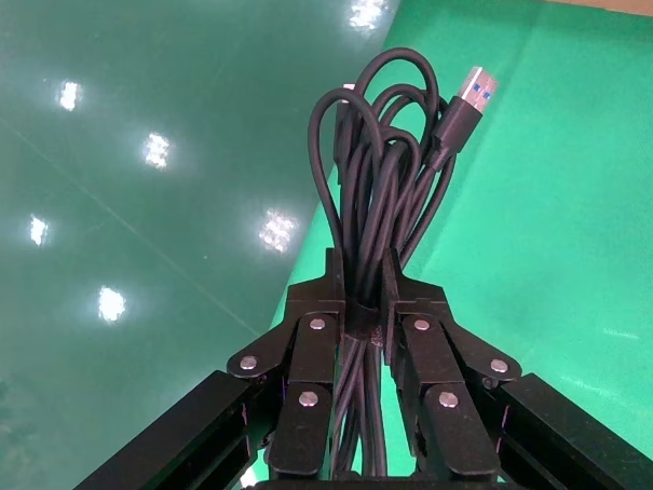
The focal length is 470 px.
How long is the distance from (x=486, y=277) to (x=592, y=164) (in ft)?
0.338

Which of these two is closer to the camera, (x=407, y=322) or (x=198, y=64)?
(x=407, y=322)

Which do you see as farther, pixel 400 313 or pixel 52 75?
pixel 52 75

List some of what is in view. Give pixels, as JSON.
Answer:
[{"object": "cable", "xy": [385, 176]}]

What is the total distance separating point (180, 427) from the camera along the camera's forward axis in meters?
0.088

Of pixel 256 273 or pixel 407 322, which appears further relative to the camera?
pixel 256 273

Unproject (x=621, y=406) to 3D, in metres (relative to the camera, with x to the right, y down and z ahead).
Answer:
(0.193, 0.106, 0.299)

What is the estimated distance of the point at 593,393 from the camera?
1.009ft

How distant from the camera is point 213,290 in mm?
498

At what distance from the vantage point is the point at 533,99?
0.317 meters

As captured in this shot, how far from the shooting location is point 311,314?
126 millimetres

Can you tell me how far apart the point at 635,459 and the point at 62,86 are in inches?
27.64

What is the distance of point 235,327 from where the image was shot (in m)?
0.485

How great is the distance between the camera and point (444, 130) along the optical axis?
0.509 ft

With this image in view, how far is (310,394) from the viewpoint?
0.095 m

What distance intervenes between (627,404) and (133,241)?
1.677 ft

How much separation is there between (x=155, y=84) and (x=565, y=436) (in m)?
0.532

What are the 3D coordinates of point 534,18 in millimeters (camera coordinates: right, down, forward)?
(139, -151, 312)
